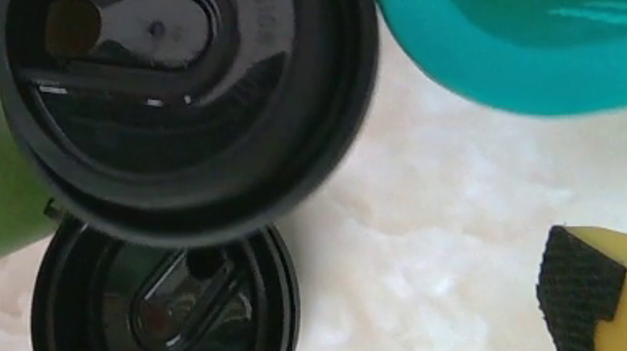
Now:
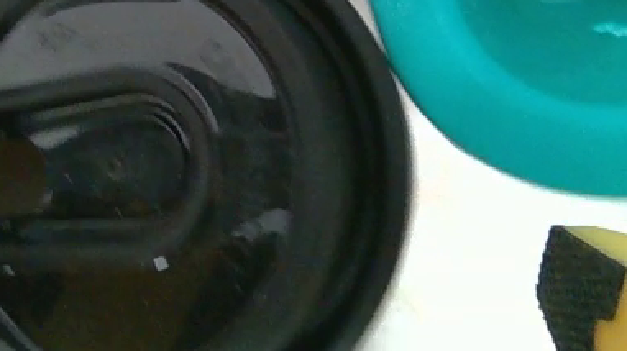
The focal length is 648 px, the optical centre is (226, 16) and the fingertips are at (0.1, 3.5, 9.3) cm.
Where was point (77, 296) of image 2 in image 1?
[110, 117]
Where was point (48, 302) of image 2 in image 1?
[87, 119]
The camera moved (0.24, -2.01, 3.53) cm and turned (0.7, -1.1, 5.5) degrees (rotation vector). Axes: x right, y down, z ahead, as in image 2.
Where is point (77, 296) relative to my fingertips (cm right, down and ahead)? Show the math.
Same point in image 1: (110, 117)
Lens distortion: small
With the camera's turn undone = (110, 117) rotated by (-0.7, 1.1, -5.5) degrees = (133, 135)
Disparity in y = 135 - 296 = -161 px
Pixels from centre = 135 - 16 = 119 px
Depth = (focal length × move down - pixels from centre × move ahead) / disparity = (648 × (-2.01) - 119 × 3.53) / (-161) = (-1302.48 - 420.07) / (-161) = -1722.55 / (-161) = 10.7 cm
Right of the camera = (x - centre x) × depth / focal length = (77 - 226) × 10.7 / 648 = -2.5 cm
Down from the camera = (y - centre y) × depth / focal length = (296 - 16) × 10.7 / 648 = 4.6 cm
Offset = (right, down, depth) - fingertips = (-2.5, 4.6, 10.7) - (0.1, 3.5, 9.3) = (-2.6, 1.1, 1.4) cm
Is that point where the fingertips would close? maybe
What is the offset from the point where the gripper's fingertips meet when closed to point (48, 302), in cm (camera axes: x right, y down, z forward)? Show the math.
Same point in image 1: (87, 119)
Lens distortion: small
With the camera's turn undone = (87, 119) rotated by (-0.7, 1.1, -5.5) degrees = (111, 139)
Disparity in y = 139 - 302 = -163 px
Pixels from centre = 139 - 16 = 123 px
Depth = (focal length × move down - pixels from centre × move ahead) / disparity = (648 × (-2.01) - 123 × 3.53) / (-163) = (-1302.48 - 434.19) / (-163) = -1736.67 / (-163) = 10.7 cm
Right of the camera = (x - centre x) × depth / focal length = (48 - 226) × 10.7 / 648 = -2.9 cm
Down from the camera = (y - centre y) × depth / focal length = (302 - 16) × 10.7 / 648 = 4.7 cm
Offset = (right, down, depth) - fingertips = (-2.9, 4.7, 10.7) - (0.1, 3.5, 9.3) = (-3.0, 1.2, 1.4) cm
Is that point where the fingertips would close? maybe
